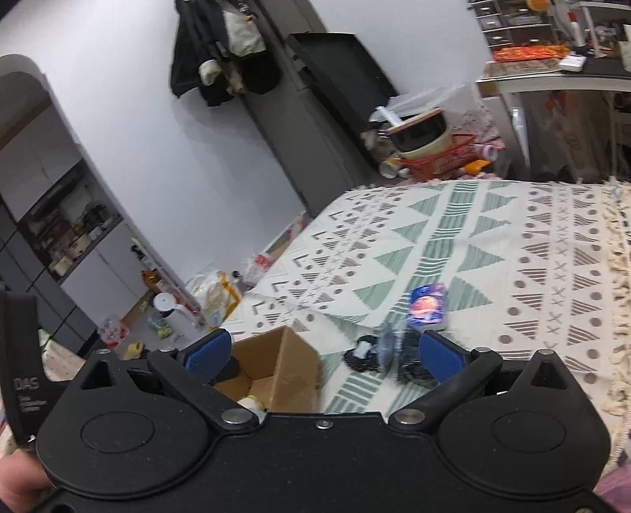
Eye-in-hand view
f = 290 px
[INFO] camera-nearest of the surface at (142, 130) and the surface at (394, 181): the surface at (394, 181)
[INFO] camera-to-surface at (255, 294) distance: 0.670 metres
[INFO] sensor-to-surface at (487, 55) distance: 0.665 metres
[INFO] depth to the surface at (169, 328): 1.669 metres
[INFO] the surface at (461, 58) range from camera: 0.731 metres
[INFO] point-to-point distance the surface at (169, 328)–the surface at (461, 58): 2.046 metres
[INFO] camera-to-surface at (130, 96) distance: 1.072 metres
